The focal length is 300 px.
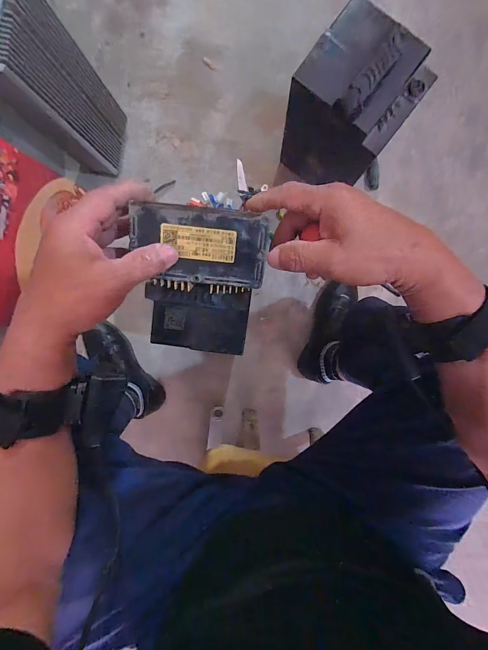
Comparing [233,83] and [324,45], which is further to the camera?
[233,83]

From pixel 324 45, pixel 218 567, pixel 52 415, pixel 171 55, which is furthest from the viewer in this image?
pixel 171 55

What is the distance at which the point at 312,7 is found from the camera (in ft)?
2.16

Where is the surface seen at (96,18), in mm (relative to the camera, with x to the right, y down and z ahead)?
(-331, -688, 651)

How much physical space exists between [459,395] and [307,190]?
21.6 cm

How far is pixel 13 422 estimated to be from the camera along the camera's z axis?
0.706 ft

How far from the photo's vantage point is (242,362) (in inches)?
29.24

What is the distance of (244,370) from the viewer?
2.445 ft

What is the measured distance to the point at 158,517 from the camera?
1.201 feet

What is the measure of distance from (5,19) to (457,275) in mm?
580

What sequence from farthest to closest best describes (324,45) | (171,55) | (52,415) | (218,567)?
(171,55) → (324,45) → (218,567) → (52,415)

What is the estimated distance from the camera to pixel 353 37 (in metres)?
0.41

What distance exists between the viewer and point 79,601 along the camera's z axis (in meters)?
0.29

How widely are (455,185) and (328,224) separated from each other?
0.70 meters

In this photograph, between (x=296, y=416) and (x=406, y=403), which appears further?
(x=296, y=416)

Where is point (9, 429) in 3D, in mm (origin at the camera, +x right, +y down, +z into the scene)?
(-168, 75, 215)

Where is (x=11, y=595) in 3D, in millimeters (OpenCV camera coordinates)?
(-163, 190, 212)

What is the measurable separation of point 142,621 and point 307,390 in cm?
54.6

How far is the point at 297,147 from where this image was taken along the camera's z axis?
1.941 feet

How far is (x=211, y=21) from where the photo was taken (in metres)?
0.66

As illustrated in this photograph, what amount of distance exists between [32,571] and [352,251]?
0.34m

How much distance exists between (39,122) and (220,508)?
0.73 meters

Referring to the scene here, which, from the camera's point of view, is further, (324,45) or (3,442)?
(324,45)
